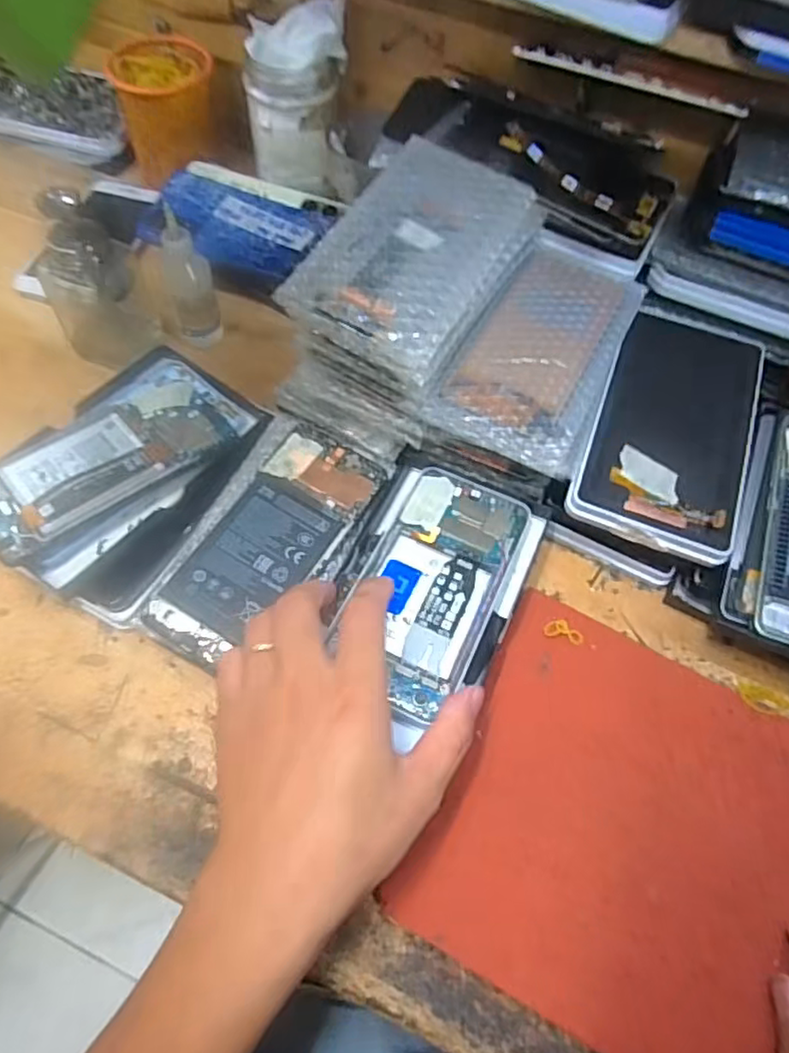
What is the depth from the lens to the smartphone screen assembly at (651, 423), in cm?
42.2
